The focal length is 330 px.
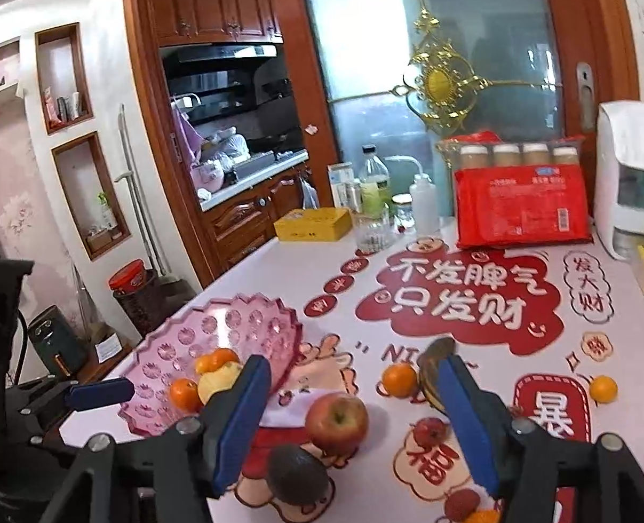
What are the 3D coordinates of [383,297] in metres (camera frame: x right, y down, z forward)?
(0.101, 0.060, 0.531)

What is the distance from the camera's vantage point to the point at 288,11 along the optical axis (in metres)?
0.70

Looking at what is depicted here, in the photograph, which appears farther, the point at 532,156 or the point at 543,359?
the point at 532,156

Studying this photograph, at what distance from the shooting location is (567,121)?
520 millimetres

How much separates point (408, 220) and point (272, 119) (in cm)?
198.6

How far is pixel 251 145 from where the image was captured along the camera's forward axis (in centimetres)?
214.8

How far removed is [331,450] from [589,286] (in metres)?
0.47

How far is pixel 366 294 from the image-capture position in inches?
21.79

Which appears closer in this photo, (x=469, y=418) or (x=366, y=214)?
(x=469, y=418)

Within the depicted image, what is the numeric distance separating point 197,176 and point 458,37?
52.17 inches

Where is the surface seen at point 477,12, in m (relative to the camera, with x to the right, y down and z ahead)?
(0.330, -0.575, 0.514)

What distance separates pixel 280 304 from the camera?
18.10 inches

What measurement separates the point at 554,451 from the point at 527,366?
1.117 feet

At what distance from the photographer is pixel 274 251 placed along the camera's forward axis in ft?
2.66

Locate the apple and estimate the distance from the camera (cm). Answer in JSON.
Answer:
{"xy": [337, 422], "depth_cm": 28.3}

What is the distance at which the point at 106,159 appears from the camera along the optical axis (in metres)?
1.41

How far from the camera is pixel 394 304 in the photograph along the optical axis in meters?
0.51

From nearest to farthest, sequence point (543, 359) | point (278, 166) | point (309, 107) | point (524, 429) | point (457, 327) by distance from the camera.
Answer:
point (524, 429), point (543, 359), point (457, 327), point (309, 107), point (278, 166)
